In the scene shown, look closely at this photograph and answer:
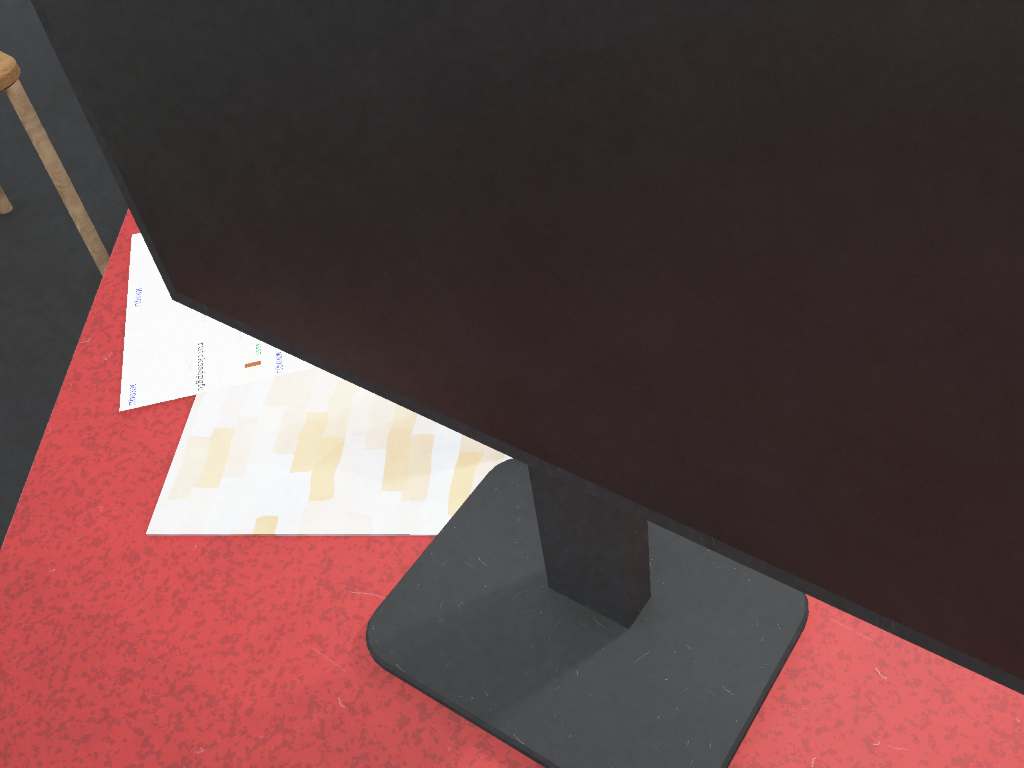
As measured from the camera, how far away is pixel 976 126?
0.283m

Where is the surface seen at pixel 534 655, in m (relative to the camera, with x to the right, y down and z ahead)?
(0.013, 0.154, 0.622)

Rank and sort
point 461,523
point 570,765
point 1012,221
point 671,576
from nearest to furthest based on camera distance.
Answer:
point 1012,221 < point 570,765 < point 671,576 < point 461,523

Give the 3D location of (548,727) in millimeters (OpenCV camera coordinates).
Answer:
(20, 185, 592)

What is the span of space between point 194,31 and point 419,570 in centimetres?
34.5

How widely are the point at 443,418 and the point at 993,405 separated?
0.942ft

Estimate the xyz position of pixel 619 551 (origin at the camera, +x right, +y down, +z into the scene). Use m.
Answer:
(0.056, 0.087, 0.570)

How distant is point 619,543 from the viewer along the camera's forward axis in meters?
0.564

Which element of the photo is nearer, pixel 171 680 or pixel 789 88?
pixel 789 88

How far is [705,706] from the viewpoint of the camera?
0.589 m

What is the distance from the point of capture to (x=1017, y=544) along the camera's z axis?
14.92 inches

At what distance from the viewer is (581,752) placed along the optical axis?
1.904 feet

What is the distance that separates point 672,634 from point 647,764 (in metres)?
0.077

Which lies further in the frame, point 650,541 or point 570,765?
point 650,541

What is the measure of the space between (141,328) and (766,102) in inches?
25.99

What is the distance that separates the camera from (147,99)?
1.691ft

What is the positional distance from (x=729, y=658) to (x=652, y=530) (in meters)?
0.095

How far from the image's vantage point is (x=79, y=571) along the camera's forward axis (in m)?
0.714

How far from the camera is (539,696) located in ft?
1.983

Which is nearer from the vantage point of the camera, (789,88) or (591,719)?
(789,88)

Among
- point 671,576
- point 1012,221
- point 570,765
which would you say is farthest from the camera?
point 671,576

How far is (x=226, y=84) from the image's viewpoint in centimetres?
46.9

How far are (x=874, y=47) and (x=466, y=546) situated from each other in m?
0.452
